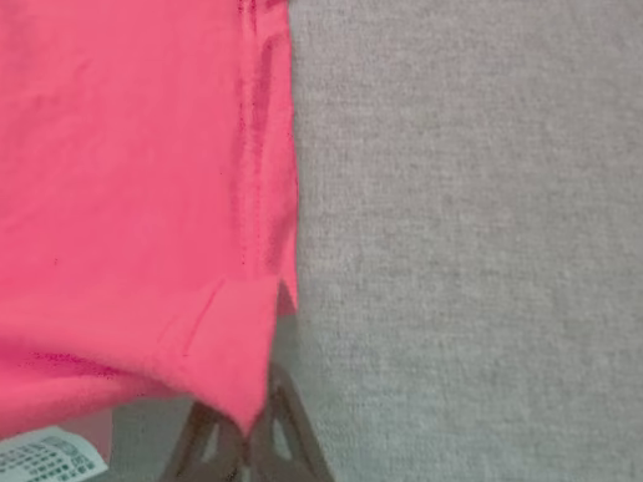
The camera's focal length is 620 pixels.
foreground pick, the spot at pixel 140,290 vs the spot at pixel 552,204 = spot at pixel 140,290
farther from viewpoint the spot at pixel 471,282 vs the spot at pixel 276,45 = spot at pixel 276,45
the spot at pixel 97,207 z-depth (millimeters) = 185
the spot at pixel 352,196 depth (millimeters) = 197
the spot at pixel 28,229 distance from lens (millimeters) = 180
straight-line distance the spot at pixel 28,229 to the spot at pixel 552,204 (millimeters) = 160
